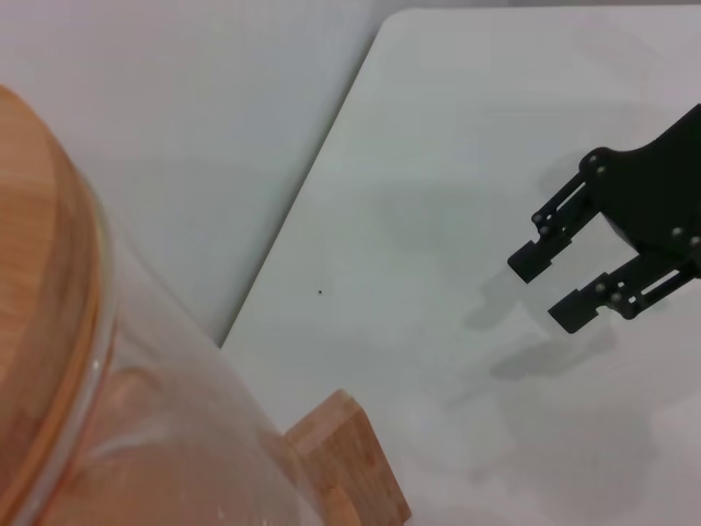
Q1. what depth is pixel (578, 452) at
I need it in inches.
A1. 14.8 in.

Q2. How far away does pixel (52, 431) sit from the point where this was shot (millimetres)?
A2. 106 mm.

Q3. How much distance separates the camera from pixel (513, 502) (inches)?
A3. Roughly 14.5 in.

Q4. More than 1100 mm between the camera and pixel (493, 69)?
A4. No.

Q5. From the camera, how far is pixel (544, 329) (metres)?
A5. 0.427 m.

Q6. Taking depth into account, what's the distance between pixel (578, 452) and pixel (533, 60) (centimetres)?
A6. Estimated: 35.3 cm.

